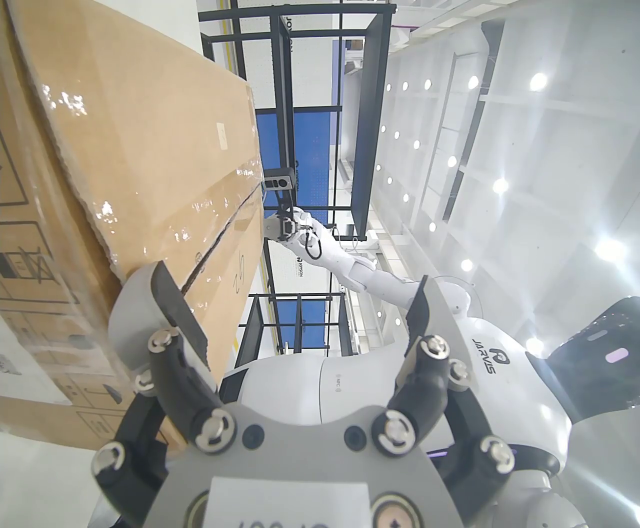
> Which of the point at (63, 238) and the point at (318, 307) is the camera farther from?
the point at (318, 307)
> Is the gap between the camera and the point at (361, 178) smaller than 400 mm? (yes/no)
no
> Which is nearer in depth, the point at (146, 307) or the point at (299, 371)?
the point at (146, 307)
> Estimate depth: the point at (422, 11). Measure in mm. No need to be exact.
approx. 3800 mm
> camera to the point at (162, 26) distance pls
Measure in mm. No need to be exact.
approx. 346 mm
